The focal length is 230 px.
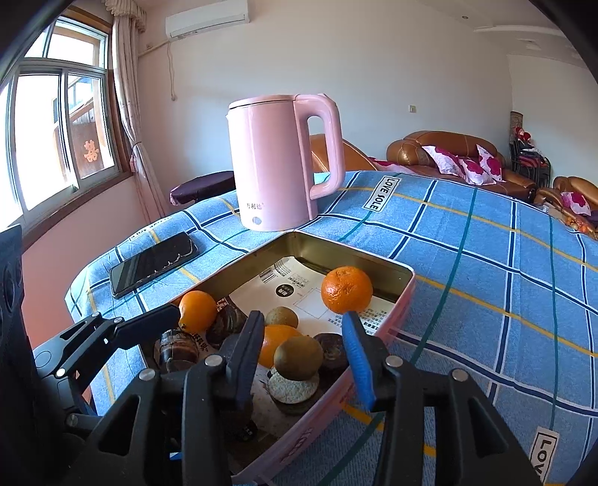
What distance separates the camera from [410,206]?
329 mm

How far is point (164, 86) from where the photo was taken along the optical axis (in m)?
1.447

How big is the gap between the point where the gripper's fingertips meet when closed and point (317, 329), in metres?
0.071

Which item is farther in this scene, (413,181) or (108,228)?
(108,228)

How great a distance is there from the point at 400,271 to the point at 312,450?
15.6 cm

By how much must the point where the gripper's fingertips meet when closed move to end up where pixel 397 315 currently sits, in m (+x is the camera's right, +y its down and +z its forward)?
(0.066, 0.004, 0.018)

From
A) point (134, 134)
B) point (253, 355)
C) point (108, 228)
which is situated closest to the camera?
point (253, 355)

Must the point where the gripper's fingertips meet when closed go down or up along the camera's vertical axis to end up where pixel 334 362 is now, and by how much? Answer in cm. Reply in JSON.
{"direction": "down", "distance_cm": 3.2}

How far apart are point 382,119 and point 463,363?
2.609 m

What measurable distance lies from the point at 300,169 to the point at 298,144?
1.55 inches

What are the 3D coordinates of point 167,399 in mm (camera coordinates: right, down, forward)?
(-49, 52, 61)

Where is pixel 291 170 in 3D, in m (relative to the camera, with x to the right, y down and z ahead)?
(-0.015, -0.132, 0.331)

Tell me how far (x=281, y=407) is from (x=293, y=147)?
0.322 meters

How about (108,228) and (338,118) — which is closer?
(338,118)

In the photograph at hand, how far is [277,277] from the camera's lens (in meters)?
0.254

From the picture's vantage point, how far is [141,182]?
61.17 inches

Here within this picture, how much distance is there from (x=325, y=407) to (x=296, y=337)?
0.146ft

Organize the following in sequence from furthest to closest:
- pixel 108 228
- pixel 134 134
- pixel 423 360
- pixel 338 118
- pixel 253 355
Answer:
pixel 134 134
pixel 108 228
pixel 338 118
pixel 423 360
pixel 253 355

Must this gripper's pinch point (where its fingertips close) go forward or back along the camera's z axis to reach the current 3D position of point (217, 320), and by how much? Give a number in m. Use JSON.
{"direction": "forward", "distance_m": 0.049}

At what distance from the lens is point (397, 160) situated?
206.3 centimetres

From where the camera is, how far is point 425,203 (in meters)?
0.324

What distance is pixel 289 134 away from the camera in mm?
302

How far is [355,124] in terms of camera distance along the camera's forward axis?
2059mm

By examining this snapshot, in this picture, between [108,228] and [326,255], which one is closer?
[326,255]

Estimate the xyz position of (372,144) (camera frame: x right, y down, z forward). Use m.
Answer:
(0.769, -1.233, 2.196)

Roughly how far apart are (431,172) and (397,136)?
75.6cm

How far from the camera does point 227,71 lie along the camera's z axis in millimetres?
1551
